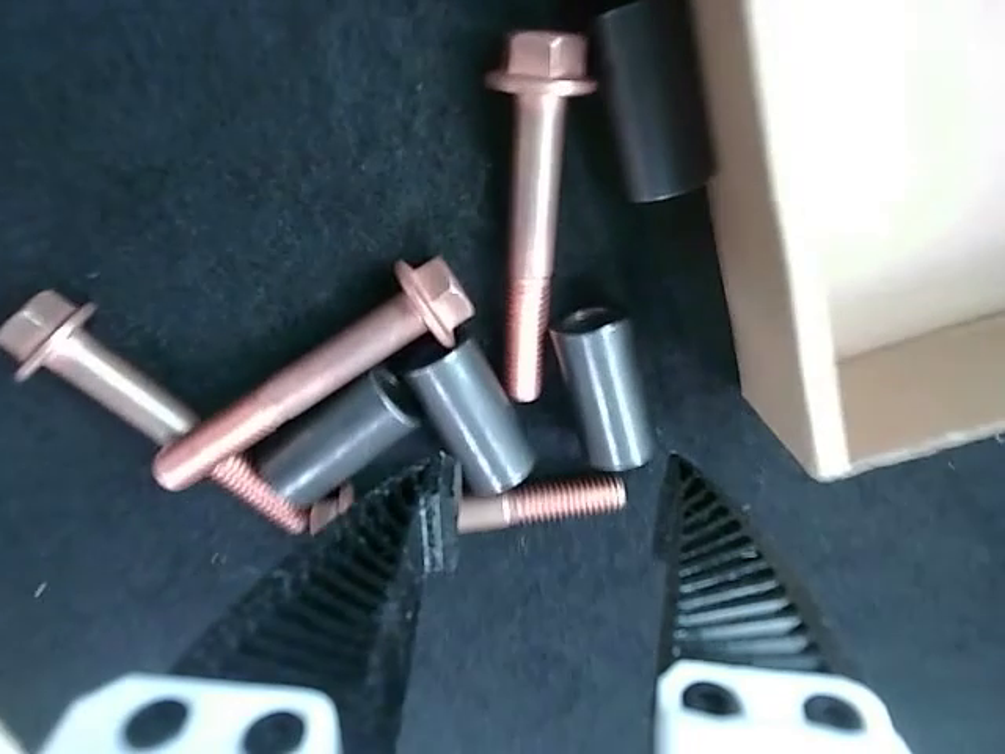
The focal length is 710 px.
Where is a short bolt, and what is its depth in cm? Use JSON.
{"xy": [540, 500], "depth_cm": 18.2}
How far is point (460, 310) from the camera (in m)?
0.16
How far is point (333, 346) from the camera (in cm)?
16.0
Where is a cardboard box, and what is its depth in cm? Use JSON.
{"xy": [768, 236], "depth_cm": 13.0}
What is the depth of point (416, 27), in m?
0.14
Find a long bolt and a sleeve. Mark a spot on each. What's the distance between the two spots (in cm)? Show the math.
Long bolt: pixel (534, 204), depth ≈ 14.9 cm
Sleeve: pixel (605, 388), depth ≈ 16.6 cm
Difference in the image plane ≈ 4.3 cm
Depth difference = 16.6 − 14.9 = 1.7 cm
Straight-line distance = √(difference in the image plane² + depth difference²) = √(4.3² + 1.7²) = 4.6 cm
